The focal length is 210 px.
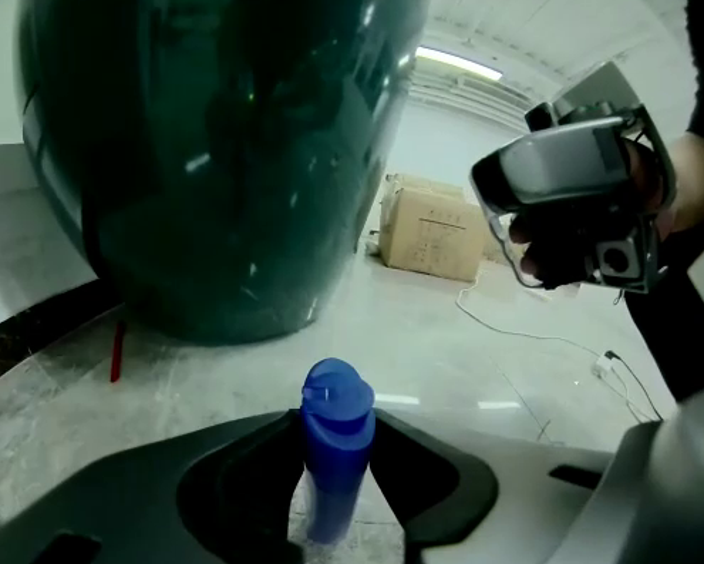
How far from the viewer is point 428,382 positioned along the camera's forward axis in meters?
0.37

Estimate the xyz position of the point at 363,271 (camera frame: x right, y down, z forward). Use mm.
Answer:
(61, -58, 1152)

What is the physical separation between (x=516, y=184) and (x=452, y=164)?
429.2 centimetres

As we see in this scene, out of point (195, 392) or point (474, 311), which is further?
point (474, 311)

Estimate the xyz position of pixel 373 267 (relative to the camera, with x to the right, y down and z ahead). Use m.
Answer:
(0.128, -0.090, 1.290)

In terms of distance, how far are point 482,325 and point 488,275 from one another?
3.941 ft

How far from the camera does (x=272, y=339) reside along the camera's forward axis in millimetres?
429

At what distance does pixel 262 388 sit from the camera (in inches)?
11.74

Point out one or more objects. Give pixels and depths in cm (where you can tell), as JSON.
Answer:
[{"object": "cardboard box", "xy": [431, 234], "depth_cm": 123.5}, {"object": "slim blue bottle", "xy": [339, 435], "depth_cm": 8.0}, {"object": "white cable", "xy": [539, 336]}, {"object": "dark green bathtub", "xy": [215, 134]}, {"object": "red stick", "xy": [117, 351]}]

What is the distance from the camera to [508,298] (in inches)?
41.82

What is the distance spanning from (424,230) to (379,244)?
1.393ft

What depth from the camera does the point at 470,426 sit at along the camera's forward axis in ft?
0.90

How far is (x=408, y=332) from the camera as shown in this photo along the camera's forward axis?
1.823ft

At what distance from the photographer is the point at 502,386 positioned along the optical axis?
37.4cm

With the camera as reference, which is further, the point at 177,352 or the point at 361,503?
the point at 177,352

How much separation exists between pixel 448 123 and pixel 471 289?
3685 millimetres

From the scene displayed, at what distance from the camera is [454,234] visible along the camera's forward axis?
3.991 feet

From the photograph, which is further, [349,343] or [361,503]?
[349,343]
